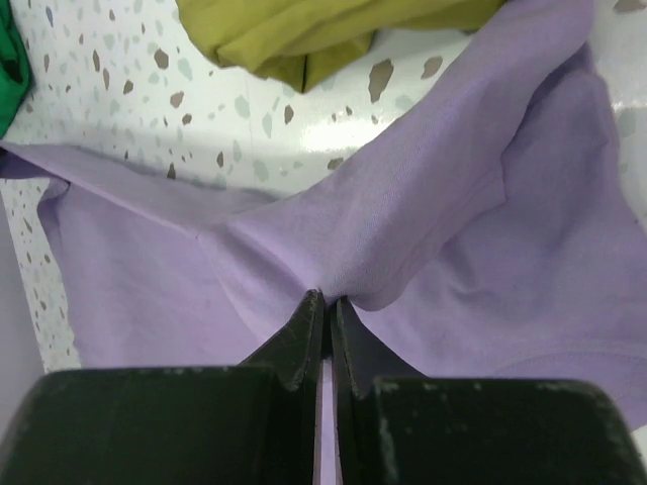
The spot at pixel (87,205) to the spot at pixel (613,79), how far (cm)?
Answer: 53.0
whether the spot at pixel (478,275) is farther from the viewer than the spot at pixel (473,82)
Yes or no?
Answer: Yes.
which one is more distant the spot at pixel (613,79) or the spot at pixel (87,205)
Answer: spot at pixel (87,205)
